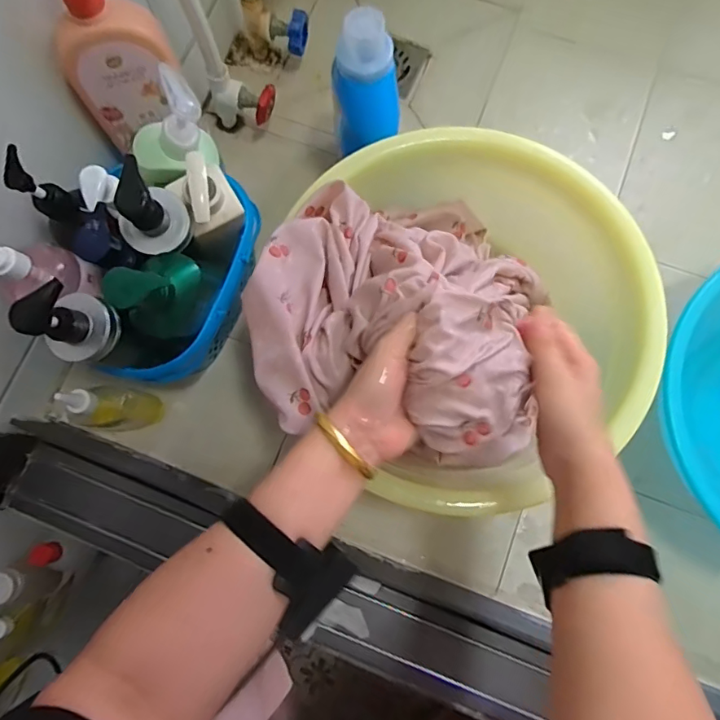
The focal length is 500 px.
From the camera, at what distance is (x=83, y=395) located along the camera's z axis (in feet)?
1.656

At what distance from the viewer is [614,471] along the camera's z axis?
0.316 m

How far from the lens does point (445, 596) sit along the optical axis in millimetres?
564

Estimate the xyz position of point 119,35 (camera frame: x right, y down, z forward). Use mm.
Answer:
(-221, -299, 457)

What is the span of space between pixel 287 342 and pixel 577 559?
0.898ft

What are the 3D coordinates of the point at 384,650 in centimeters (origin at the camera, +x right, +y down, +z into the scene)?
(2.7, 32.9, 56.4)

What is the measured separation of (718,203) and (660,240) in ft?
0.313

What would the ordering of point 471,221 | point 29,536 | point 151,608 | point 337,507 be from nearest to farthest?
point 151,608 < point 337,507 < point 471,221 < point 29,536

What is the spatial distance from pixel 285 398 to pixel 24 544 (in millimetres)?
496

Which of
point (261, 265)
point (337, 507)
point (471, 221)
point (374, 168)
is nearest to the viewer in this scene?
point (337, 507)

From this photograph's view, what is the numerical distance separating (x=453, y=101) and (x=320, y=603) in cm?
69.3

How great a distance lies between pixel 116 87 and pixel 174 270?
20.9cm

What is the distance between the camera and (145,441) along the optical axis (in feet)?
2.062

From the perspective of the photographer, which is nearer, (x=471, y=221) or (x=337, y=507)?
(x=337, y=507)

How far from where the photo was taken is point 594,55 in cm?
73.8

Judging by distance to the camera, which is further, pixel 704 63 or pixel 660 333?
pixel 704 63

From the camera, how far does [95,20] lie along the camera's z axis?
436 mm

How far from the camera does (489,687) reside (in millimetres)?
546

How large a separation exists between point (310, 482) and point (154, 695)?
0.146 m

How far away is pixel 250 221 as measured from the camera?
55.0cm

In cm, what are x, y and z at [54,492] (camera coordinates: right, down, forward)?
(-37.4, 16.2, 60.8)

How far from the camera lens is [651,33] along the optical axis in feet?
2.403

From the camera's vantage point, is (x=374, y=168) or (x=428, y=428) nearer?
(x=428, y=428)
